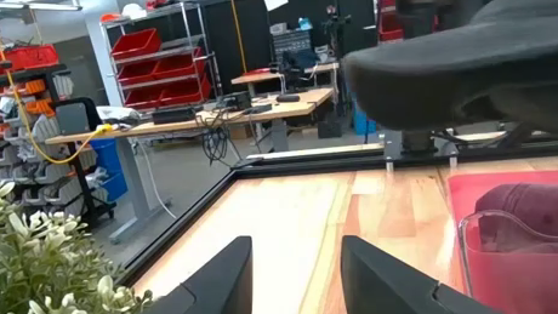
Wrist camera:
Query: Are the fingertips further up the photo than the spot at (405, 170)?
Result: No.
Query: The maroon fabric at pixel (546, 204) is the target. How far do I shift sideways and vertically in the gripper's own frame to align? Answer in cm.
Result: Move the gripper 23.2 cm right and 7.1 cm down.
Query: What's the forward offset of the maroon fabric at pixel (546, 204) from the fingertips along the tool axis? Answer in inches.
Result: Approx. 8.4 in.
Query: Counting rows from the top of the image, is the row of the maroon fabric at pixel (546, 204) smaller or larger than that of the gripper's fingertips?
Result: The row number is smaller for the maroon fabric at pixel (546, 204).
